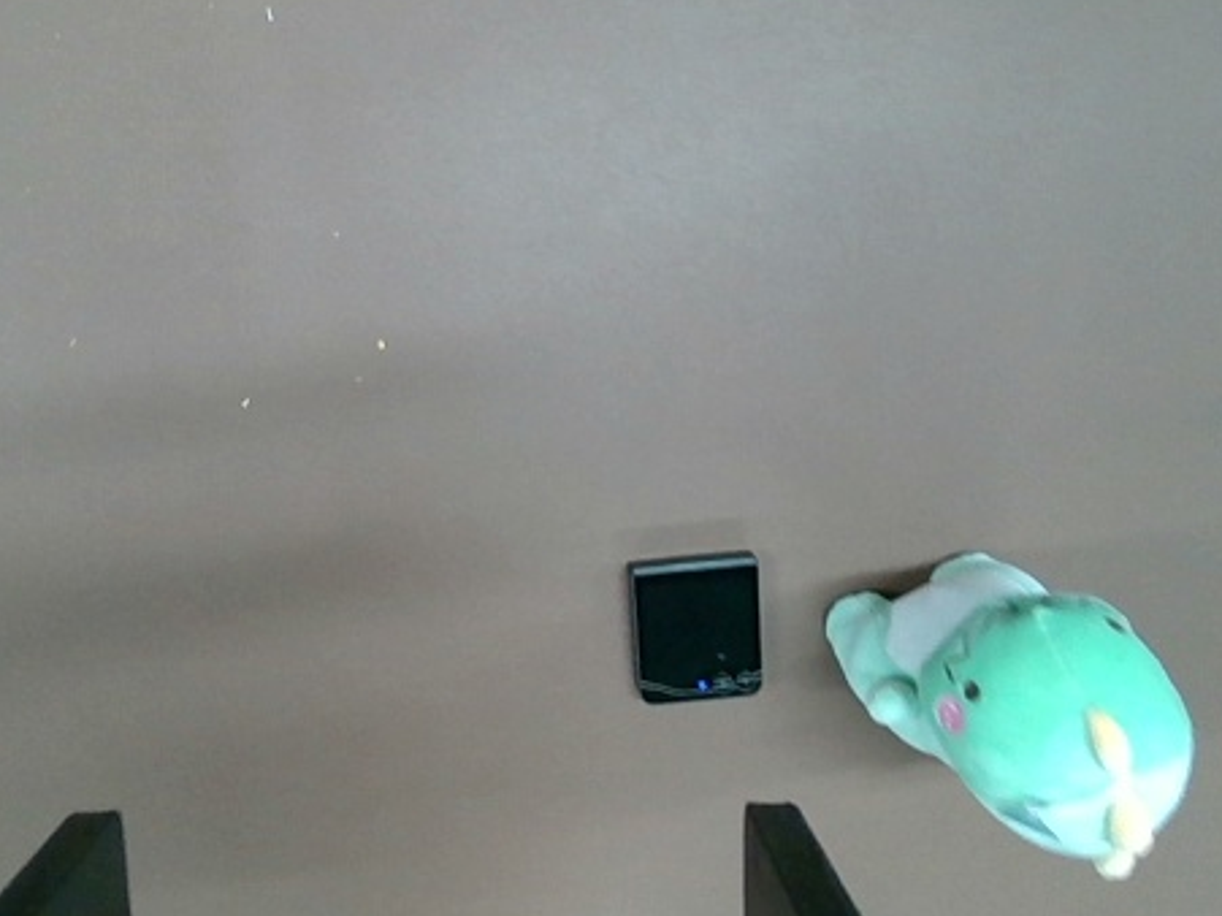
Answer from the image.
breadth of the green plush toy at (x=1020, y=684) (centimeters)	9.5
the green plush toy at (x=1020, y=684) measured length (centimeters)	15.7
